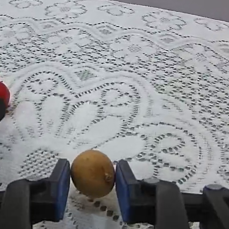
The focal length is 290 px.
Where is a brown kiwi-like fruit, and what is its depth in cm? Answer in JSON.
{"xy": [92, 172], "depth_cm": 14.0}
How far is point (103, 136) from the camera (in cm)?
22.0
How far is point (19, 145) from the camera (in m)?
0.21
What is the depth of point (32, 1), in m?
0.43
